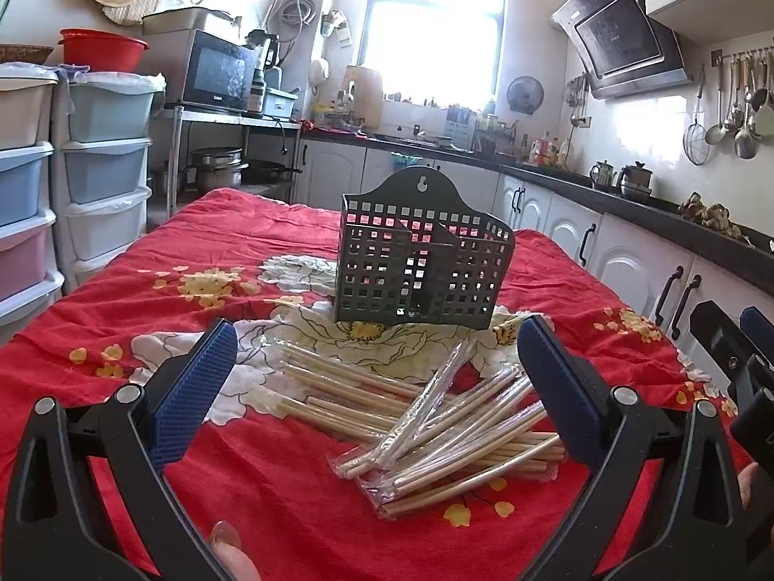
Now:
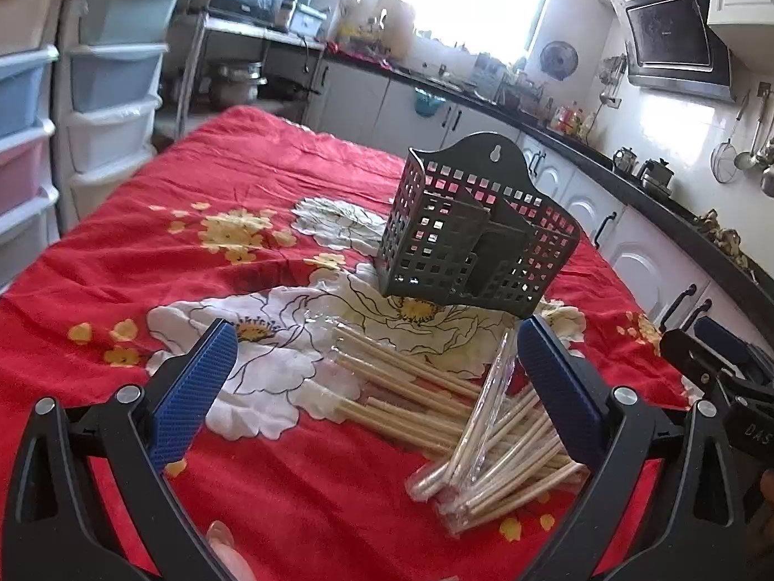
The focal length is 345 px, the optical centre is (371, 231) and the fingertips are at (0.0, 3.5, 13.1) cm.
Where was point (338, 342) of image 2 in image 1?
[289, 358]
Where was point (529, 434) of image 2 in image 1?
[476, 424]
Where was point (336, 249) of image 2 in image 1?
[296, 292]
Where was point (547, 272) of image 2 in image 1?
[494, 281]
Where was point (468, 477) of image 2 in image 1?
[393, 458]
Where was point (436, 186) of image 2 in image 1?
[373, 223]
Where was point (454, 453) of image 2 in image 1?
[384, 438]
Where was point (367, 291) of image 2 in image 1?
[317, 319]
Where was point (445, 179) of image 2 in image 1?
[380, 215]
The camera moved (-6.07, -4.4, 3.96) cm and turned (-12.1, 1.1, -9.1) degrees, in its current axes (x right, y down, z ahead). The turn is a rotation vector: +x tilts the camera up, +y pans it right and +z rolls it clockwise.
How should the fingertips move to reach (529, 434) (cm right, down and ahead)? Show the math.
Same point in image 1: (476, 424)
Lens distortion: too large to triangulate
Estimated depth ≈ 19.1 cm
Right of the camera ≈ 11.0 cm
Down from the camera ≈ 14.2 cm
Offset = (right, down, depth) - fingertips = (11.0, 14.2, 19.1) - (0.0, 3.5, 13.1) = (11.0, 10.7, 6.0) cm
Between the fingers? no
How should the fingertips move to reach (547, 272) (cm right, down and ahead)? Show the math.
Same point in image 1: (494, 281)
Lens distortion: too large to triangulate
Estimated depth ≈ 30.8 cm
Right of the camera ≈ 17.4 cm
Down from the camera ≈ 4.1 cm
Offset = (right, down, depth) - fingertips = (17.4, 4.1, 30.8) - (0.0, 3.5, 13.1) = (17.4, 0.6, 17.7) cm
Between the fingers? no
